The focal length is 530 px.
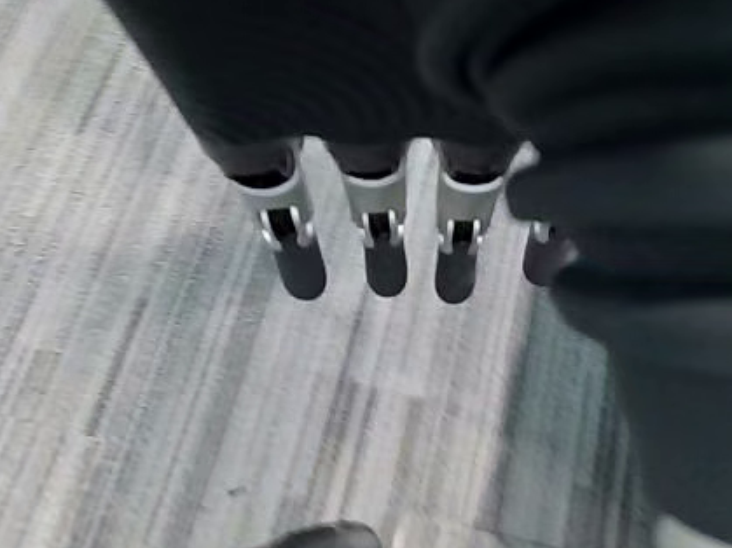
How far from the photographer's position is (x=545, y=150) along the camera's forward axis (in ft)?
0.221

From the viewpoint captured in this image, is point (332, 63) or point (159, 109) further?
point (159, 109)

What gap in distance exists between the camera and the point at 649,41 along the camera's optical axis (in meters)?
0.051

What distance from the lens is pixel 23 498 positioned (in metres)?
0.509

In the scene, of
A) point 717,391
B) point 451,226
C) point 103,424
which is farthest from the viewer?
point 103,424

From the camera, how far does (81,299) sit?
0.568 metres

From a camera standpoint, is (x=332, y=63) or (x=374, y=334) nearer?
(x=332, y=63)

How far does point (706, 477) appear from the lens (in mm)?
62

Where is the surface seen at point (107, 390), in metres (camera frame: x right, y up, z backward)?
(-0.257, -0.118, -0.542)

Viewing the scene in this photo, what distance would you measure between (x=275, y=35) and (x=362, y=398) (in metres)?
0.513

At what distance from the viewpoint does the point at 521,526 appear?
0.531 metres

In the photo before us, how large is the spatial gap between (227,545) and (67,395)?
8.56 inches

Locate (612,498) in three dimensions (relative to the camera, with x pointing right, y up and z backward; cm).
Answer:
(27.3, -24.9, -54.7)

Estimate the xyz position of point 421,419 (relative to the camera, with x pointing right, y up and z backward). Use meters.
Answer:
(0.061, -0.159, -0.558)

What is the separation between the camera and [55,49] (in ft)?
2.165

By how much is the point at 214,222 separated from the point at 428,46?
566 mm

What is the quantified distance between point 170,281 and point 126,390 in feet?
0.390

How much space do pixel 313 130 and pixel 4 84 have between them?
698 mm

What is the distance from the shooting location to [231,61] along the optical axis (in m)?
0.079

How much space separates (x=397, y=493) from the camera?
1.747 ft

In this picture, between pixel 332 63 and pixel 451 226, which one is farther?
pixel 451 226

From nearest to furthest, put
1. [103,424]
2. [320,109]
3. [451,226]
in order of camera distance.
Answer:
1. [320,109]
2. [451,226]
3. [103,424]

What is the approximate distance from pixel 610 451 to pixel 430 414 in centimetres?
21.1
